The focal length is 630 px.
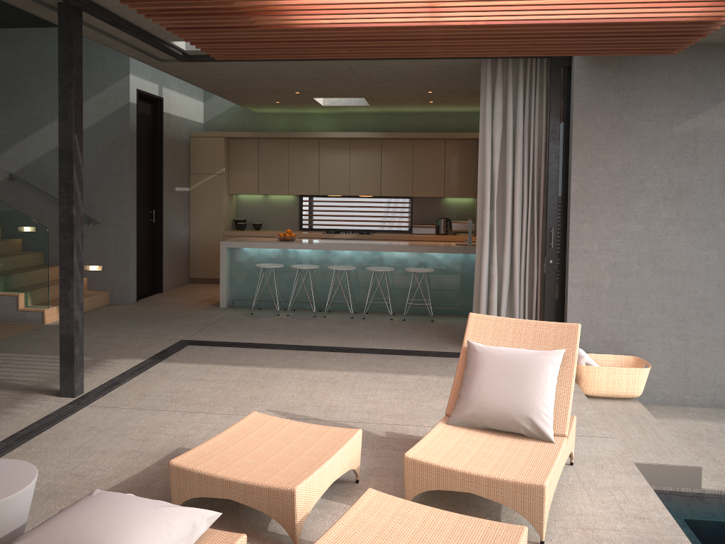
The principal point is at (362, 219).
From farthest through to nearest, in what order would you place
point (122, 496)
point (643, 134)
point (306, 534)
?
point (643, 134)
point (306, 534)
point (122, 496)

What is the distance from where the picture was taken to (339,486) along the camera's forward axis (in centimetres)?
340

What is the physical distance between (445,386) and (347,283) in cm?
335

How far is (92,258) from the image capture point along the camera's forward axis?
8664 mm

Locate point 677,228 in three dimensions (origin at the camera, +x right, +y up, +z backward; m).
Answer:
(2.84, -0.08, -5.64)

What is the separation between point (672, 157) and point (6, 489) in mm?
5494

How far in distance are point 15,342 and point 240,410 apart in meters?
3.23

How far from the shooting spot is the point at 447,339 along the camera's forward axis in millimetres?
6807

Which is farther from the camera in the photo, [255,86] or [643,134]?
[255,86]

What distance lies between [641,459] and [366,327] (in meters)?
3.67

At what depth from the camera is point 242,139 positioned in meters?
10.7

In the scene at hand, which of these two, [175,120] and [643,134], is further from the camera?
[175,120]

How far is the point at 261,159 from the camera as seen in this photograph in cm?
1063

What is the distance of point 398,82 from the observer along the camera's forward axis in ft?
25.4

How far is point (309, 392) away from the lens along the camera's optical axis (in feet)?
16.4

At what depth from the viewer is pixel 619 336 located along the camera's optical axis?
18.8 ft

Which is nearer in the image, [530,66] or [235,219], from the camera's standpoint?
[530,66]

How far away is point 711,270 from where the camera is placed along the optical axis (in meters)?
5.62

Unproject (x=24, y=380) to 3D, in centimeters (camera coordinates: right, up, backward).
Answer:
(-277, -132, -513)

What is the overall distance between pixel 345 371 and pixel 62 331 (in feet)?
7.70

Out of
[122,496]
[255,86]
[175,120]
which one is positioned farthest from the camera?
[175,120]

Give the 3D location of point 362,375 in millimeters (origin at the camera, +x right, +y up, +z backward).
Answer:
(3, -1368, -5504)

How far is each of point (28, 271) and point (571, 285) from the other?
6054 millimetres
